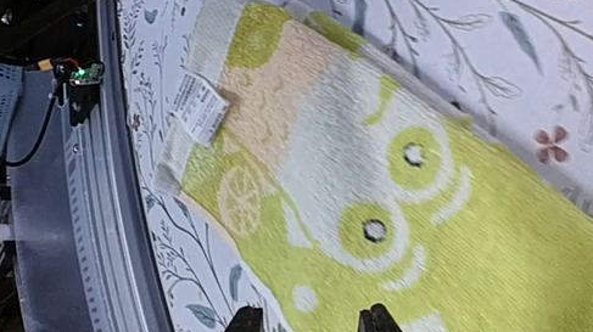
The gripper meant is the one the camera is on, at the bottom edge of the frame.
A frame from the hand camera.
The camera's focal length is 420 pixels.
Please say if the towel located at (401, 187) is on the left or right of the tool.
Options: left | right
Answer: right
how far away is the towel from the camera in this shot
Options: 0.09 metres | 0.16 metres | 0.05 metres | 0.29 metres
Answer: 0.16 metres
